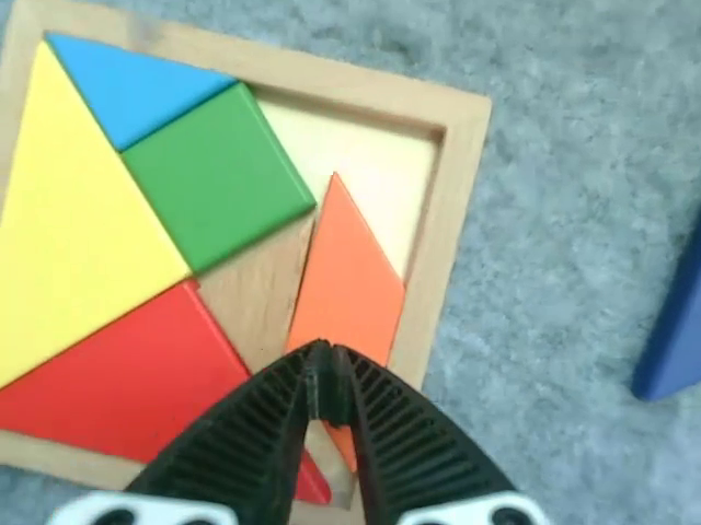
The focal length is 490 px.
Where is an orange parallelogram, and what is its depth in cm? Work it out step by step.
Location: (348, 275)
Edges: (308, 261), (402, 285)
Size in pixels = √((402 − 308)² + (285 − 261)²) = 97 px
Real size ≈ 2.4 cm
Distance from the camera = focal length × real size ÷ size in pixels = 490 × 2.4 ÷ 97 = 12.1 cm
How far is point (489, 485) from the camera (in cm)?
8.2
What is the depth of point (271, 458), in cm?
8.6
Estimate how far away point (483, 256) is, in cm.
13.1
